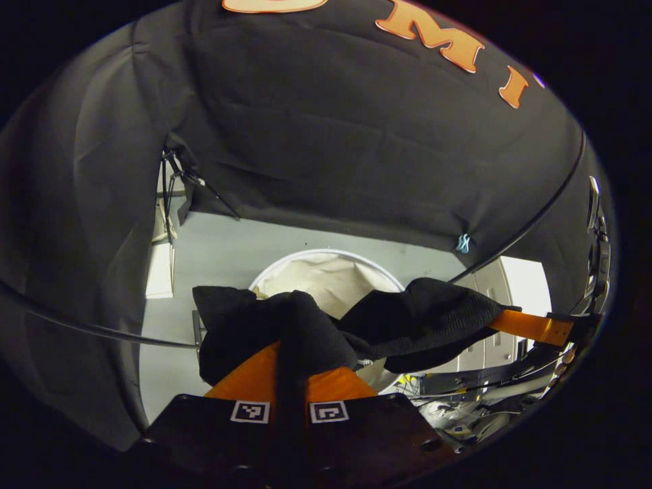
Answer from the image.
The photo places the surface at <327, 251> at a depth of 48.4 centimeters.
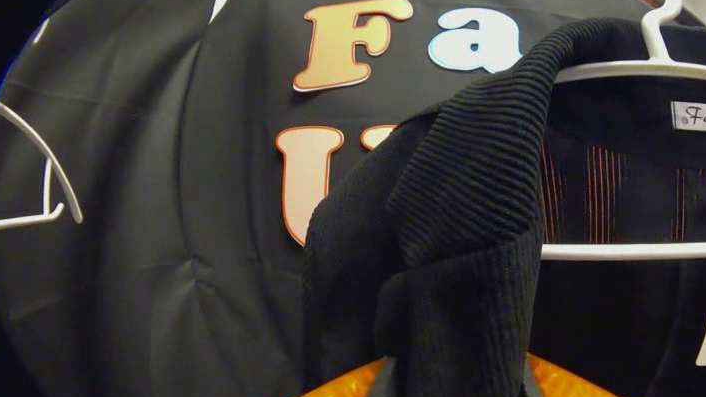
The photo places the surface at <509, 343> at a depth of 8.8 centimeters.
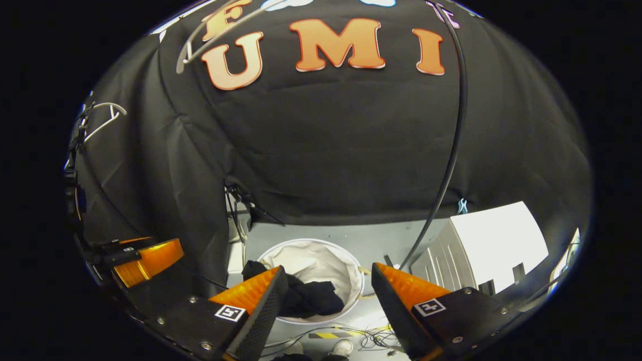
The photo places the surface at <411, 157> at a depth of 92.5 centimeters.
